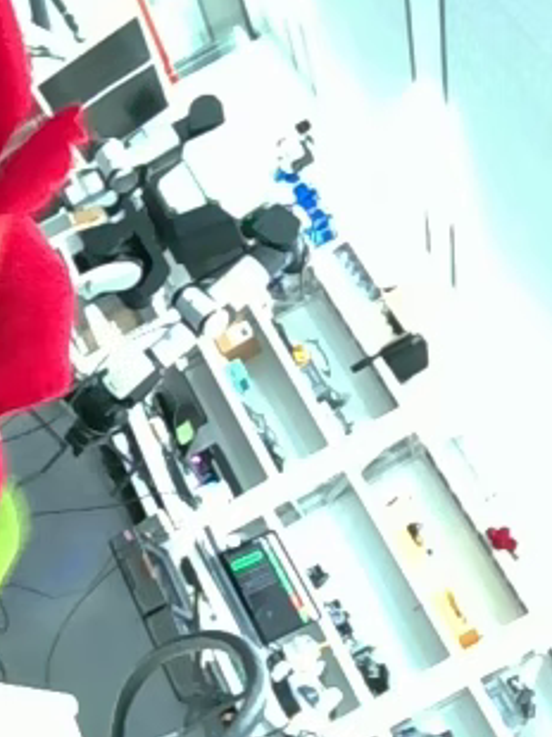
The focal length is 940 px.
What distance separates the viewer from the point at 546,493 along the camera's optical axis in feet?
17.805

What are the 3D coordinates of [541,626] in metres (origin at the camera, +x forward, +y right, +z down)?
(5.056, 1.435, 1.403)

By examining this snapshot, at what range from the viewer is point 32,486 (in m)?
4.125

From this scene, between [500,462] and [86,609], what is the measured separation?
269.6cm

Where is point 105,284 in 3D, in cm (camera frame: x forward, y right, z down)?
(244.4, -44.6, -22.1)

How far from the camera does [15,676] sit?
298.8 cm

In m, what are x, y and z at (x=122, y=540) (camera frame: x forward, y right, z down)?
(4.725, -0.784, 0.883)

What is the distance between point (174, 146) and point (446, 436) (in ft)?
11.623

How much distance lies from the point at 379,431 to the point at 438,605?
3.581 feet

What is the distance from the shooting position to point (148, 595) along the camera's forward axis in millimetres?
4729

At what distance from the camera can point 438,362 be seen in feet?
18.920

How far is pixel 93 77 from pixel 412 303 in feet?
10.184

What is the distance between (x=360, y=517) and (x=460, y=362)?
1129mm

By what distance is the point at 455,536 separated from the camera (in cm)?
539.6

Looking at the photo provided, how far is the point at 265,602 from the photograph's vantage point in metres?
3.356

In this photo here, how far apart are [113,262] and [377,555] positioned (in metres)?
3.459

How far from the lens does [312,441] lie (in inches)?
226.91

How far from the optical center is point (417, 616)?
5.206m
